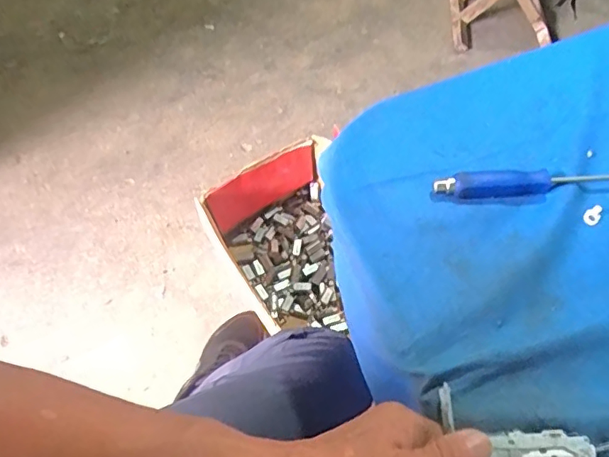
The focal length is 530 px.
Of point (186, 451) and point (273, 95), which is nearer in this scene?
point (186, 451)

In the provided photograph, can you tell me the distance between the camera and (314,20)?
1.435 meters

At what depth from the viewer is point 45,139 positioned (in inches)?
50.80

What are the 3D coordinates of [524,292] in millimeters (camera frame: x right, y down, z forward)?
(157, 45, 368)

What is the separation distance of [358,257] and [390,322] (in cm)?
5.4

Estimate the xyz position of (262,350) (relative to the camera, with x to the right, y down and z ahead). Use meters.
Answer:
(-0.046, 0.135, 0.603)

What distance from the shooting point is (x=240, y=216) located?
106.2 centimetres

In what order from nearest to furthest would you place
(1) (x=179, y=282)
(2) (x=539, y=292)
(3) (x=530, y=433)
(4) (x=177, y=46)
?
(3) (x=530, y=433)
(2) (x=539, y=292)
(1) (x=179, y=282)
(4) (x=177, y=46)

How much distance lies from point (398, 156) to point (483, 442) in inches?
8.74

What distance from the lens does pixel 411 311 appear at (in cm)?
36.9

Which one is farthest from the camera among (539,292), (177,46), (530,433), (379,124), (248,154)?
(177,46)

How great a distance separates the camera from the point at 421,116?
1.470ft

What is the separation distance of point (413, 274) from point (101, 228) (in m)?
0.921

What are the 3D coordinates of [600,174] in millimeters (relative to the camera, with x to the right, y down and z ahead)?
(243, -44, 413)

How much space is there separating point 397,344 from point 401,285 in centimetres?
4.2

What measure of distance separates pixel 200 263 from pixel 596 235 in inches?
32.56

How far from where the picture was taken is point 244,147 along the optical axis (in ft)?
4.085

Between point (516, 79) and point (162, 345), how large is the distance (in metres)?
0.815

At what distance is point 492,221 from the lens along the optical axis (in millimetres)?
397

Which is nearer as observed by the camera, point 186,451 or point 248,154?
point 186,451

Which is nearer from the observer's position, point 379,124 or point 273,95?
point 379,124

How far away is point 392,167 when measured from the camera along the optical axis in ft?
1.390

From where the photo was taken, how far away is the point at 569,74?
0.472m
